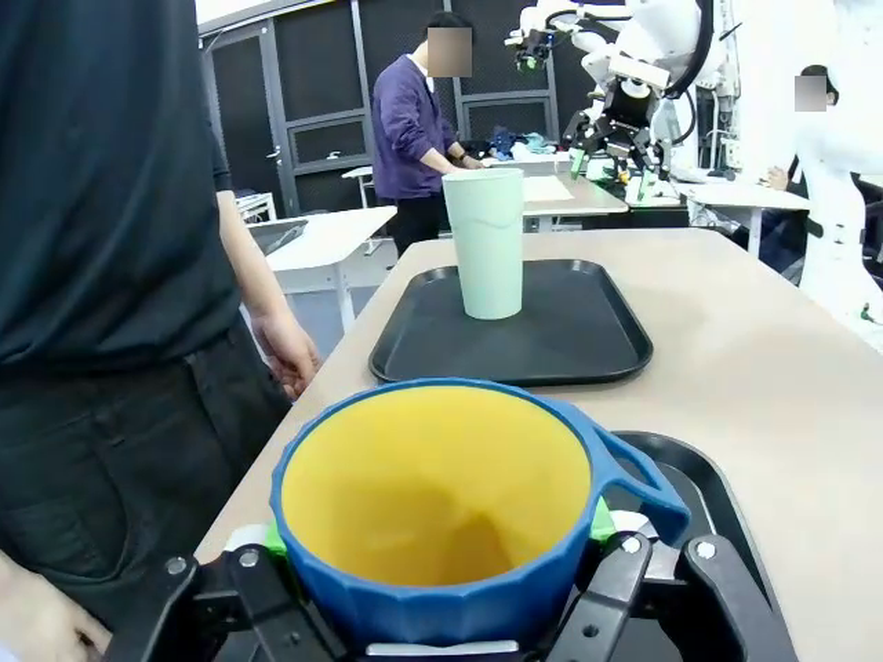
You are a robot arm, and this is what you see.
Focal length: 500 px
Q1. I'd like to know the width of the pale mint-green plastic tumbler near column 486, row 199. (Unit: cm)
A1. around 7.1 cm

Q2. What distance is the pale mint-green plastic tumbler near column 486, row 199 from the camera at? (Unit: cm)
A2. around 48.7 cm

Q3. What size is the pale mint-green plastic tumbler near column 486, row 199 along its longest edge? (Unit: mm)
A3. around 162 mm

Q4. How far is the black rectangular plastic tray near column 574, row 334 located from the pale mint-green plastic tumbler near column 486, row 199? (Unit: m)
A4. around 0.162 m

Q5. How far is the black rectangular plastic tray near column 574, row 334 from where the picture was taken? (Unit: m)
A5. around 0.492 m

